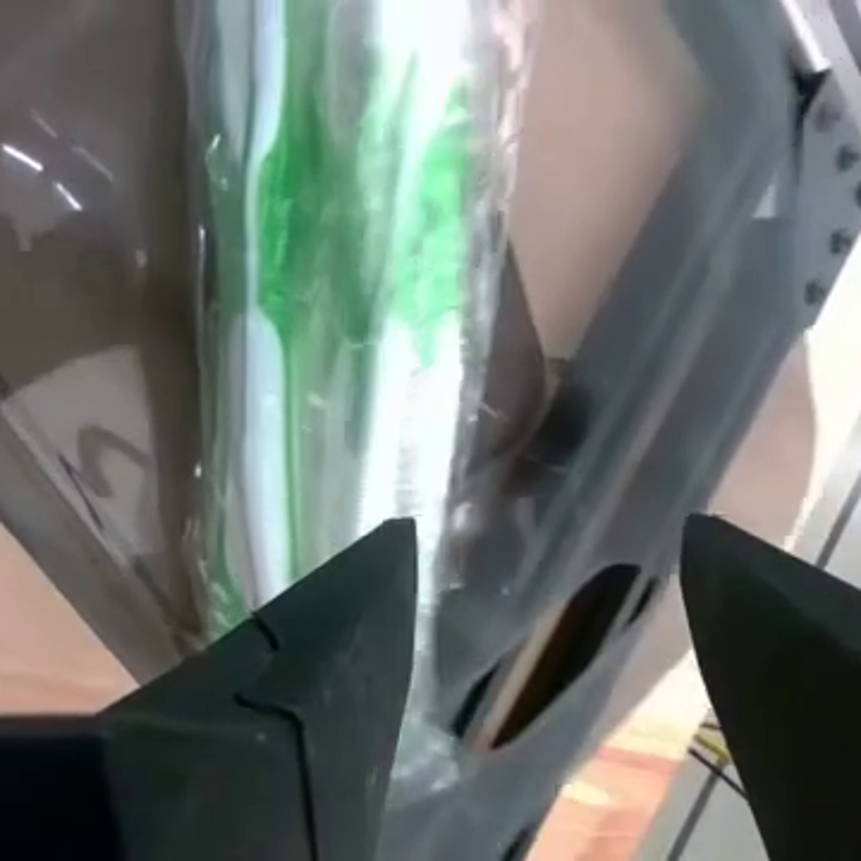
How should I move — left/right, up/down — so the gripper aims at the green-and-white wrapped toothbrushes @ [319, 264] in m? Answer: left by 0.041 meters; up by 0.034 meters
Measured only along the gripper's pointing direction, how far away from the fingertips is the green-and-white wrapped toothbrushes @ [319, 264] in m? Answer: approximately 0.040 meters
